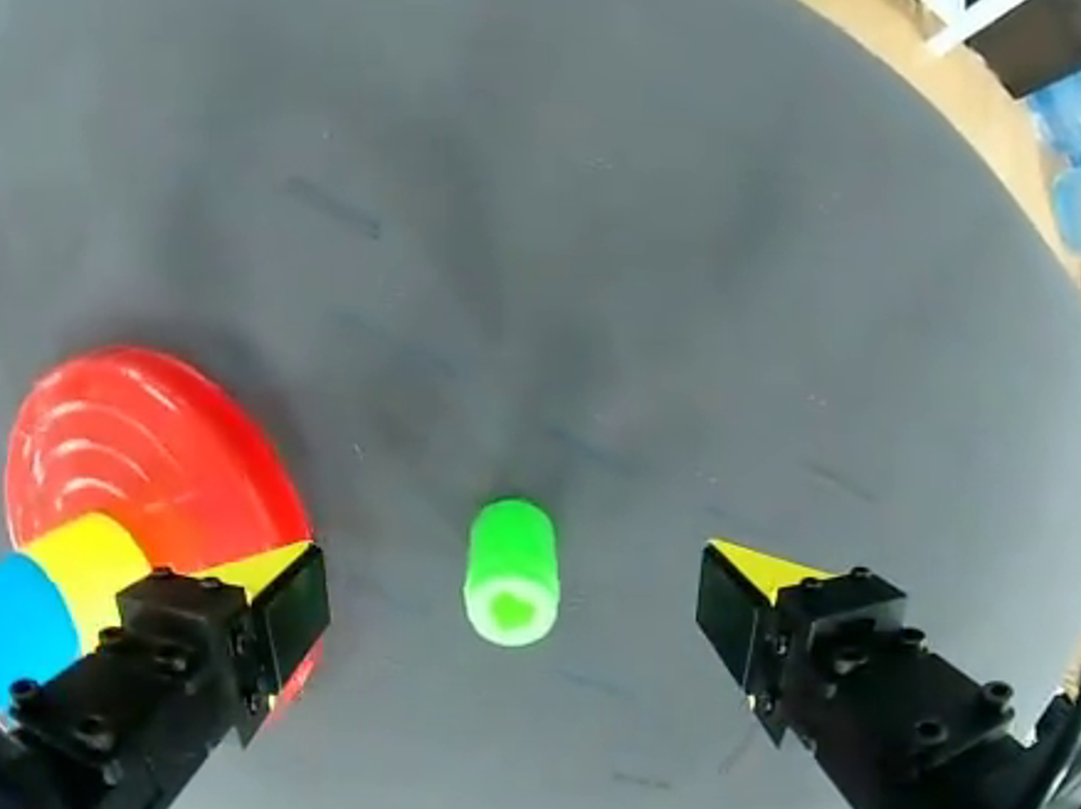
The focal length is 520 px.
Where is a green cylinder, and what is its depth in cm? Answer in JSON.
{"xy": [514, 570], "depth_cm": 12.2}
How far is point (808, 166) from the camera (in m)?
0.171
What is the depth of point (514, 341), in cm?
17.1
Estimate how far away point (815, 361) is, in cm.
17.4
